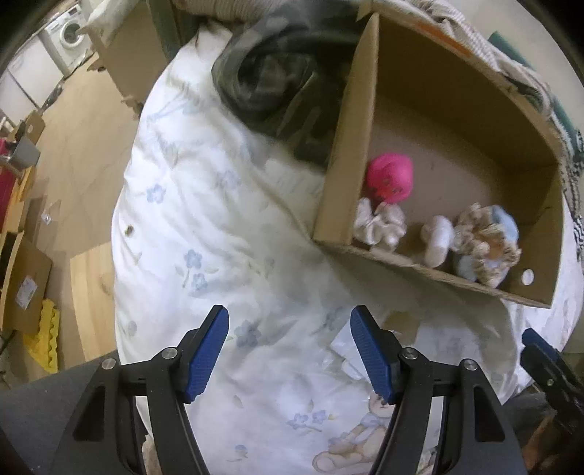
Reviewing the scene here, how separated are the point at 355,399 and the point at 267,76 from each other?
1.007 feet

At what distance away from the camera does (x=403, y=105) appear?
190 mm

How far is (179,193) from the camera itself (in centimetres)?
17.9

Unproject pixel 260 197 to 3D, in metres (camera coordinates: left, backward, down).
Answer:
(0.024, -0.182, -0.042)

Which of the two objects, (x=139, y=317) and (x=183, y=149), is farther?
(x=183, y=149)

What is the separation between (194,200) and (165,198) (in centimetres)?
3.0

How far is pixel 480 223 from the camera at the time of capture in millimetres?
159

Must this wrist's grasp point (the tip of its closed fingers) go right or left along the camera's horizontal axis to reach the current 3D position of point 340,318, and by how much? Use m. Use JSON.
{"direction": "right", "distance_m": 0.042}

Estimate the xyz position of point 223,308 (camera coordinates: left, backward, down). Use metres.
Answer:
(0.034, -0.111, 0.031)

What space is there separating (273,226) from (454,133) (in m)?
0.246

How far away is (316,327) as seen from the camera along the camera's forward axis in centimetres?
16.9

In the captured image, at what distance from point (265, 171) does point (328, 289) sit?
0.114 metres

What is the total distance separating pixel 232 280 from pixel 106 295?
0.532 meters

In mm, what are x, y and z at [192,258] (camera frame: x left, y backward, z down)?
(78, -169, 8)

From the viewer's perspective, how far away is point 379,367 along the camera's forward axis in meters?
0.072

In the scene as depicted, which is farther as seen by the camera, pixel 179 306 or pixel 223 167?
pixel 223 167

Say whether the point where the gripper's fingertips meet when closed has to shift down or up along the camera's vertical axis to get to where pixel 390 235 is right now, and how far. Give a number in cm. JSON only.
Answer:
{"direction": "up", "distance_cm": 4.4}

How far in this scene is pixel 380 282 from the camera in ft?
0.588

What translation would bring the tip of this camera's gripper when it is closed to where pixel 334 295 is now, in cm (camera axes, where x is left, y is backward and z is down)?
(-3.7, -4.4, 0.3)

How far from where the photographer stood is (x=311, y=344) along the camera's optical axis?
0.166 meters

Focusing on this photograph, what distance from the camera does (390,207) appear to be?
179 millimetres

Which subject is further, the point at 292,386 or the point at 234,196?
the point at 234,196

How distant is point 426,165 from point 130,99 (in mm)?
1028

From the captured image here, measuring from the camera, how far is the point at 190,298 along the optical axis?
16.2 cm

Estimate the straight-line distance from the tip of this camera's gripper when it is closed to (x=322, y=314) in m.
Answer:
0.052
